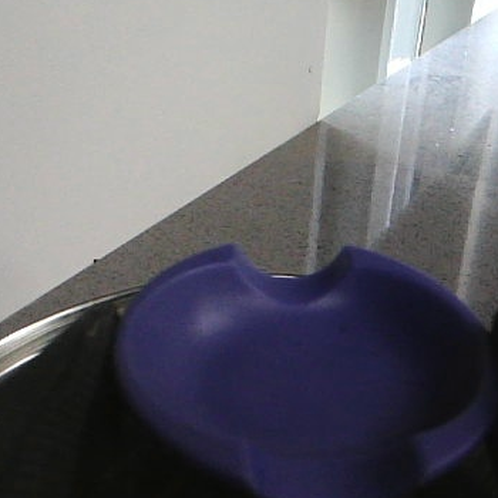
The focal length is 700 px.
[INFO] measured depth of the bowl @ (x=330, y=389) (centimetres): 10
